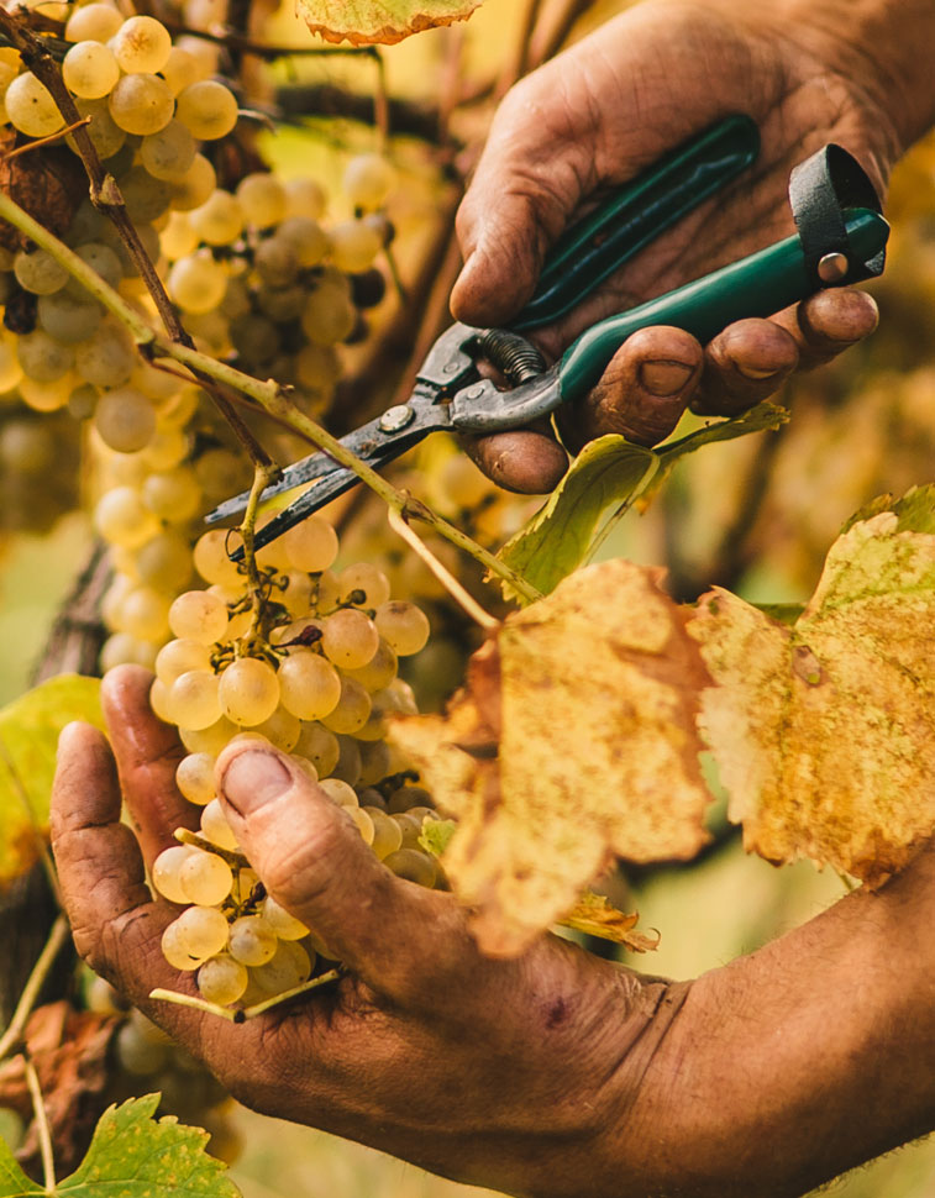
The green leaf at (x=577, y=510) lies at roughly 414 millimetres from the camera.
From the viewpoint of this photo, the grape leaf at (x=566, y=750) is 349 millimetres away.
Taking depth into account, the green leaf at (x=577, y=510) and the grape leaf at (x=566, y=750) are 85 millimetres apart.
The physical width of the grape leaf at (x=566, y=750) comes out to 85 millimetres.
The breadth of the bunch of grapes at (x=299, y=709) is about 70 millimetres.
